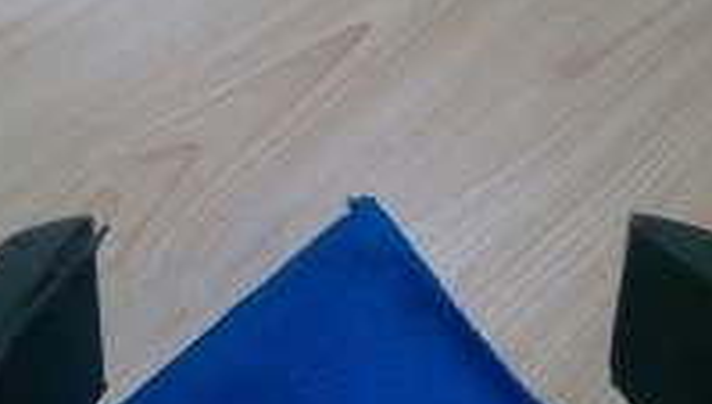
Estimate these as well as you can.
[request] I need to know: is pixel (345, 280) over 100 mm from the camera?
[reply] yes
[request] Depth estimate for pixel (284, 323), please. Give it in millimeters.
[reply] 183
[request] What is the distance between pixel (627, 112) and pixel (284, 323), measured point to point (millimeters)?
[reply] 133
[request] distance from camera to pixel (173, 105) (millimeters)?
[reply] 214
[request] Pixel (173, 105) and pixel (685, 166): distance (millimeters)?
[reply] 153
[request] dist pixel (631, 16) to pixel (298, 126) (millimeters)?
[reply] 129
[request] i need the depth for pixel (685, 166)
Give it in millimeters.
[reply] 243
